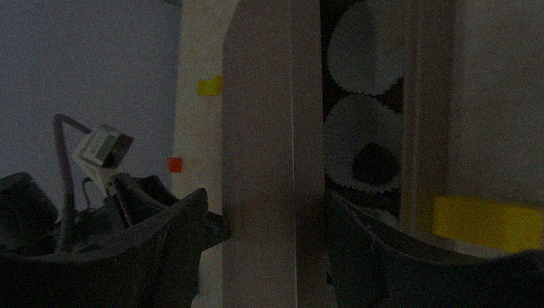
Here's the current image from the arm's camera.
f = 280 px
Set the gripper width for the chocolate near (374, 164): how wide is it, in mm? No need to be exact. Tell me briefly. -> I'd say 32 mm.
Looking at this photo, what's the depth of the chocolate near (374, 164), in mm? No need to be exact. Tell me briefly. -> Approximately 212 mm.
